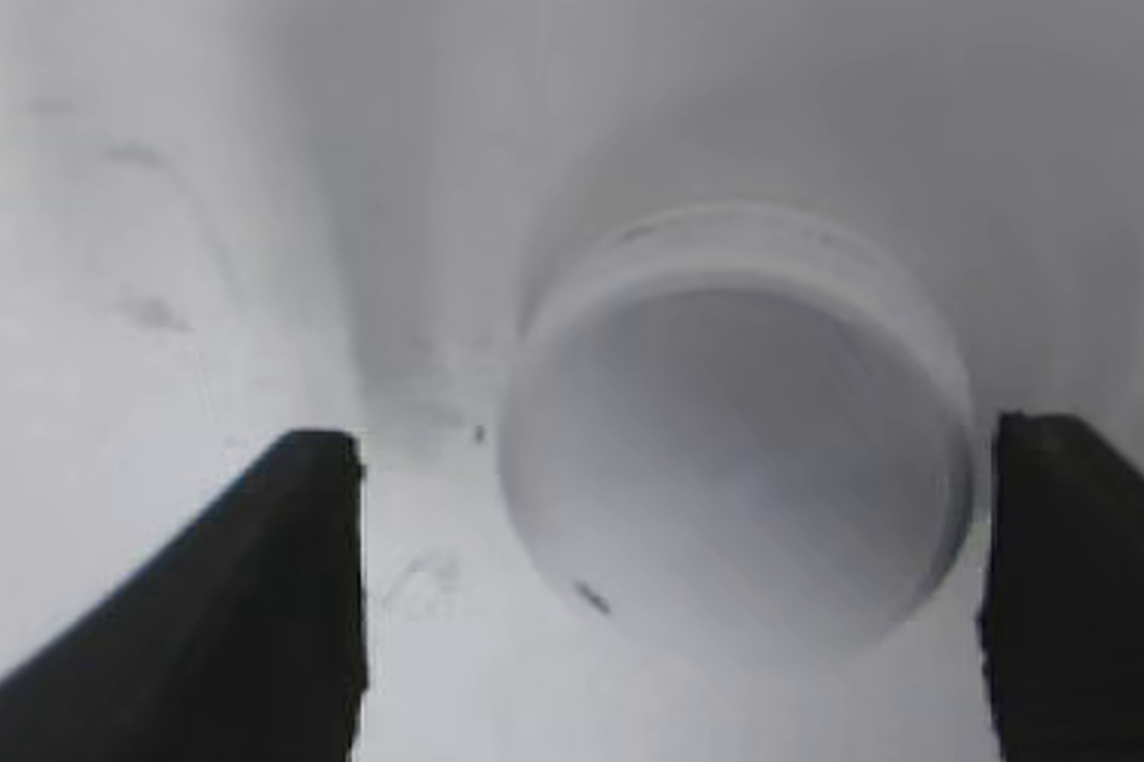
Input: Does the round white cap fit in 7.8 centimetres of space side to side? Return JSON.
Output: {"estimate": true}
